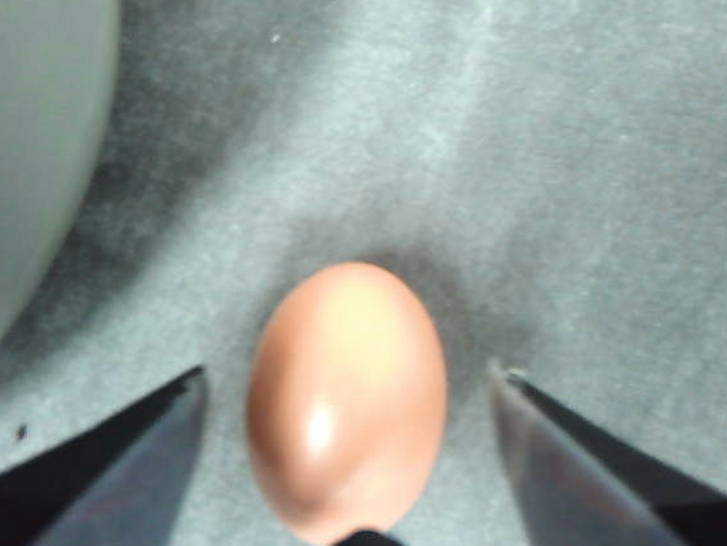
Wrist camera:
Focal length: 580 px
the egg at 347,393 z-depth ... 110 millimetres
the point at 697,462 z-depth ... 142 millimetres
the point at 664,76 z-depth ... 154 millimetres
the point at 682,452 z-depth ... 142 millimetres
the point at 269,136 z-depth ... 155 millimetres
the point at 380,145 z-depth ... 154 millimetres
